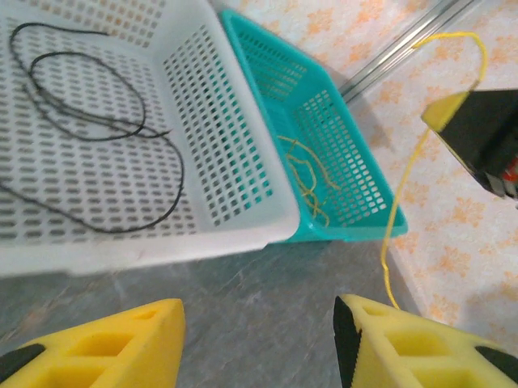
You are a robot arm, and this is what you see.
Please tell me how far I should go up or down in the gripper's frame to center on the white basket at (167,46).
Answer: 6.6 cm up
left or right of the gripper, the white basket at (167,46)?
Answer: left
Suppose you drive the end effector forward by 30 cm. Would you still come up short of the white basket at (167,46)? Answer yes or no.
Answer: yes
